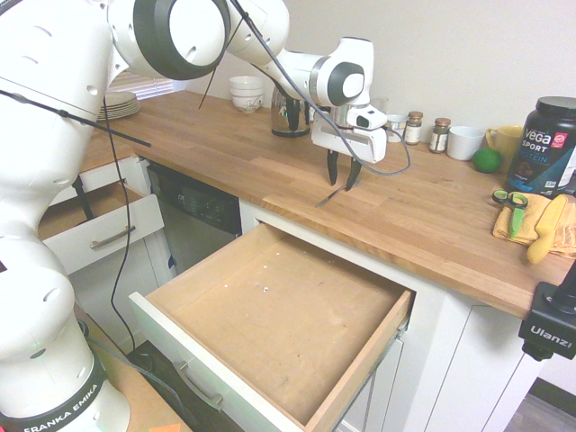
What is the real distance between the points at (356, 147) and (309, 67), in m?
0.216
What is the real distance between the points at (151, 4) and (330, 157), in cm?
61.1
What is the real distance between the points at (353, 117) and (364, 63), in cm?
11.0
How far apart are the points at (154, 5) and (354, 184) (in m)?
0.635
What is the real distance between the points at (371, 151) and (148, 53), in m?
0.543
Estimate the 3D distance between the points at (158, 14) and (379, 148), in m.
0.554
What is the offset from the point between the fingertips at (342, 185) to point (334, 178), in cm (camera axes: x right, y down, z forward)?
-2.0, -2.0, 0.7
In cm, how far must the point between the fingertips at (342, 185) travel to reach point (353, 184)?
3.9
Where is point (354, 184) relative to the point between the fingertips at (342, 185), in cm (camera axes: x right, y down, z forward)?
2.5, -0.2, -3.1
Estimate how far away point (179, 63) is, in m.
0.365
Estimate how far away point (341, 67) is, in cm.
66.9
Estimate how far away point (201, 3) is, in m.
0.351
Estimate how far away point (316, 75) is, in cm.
68.5
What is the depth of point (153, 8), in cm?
33.5
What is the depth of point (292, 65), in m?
0.721
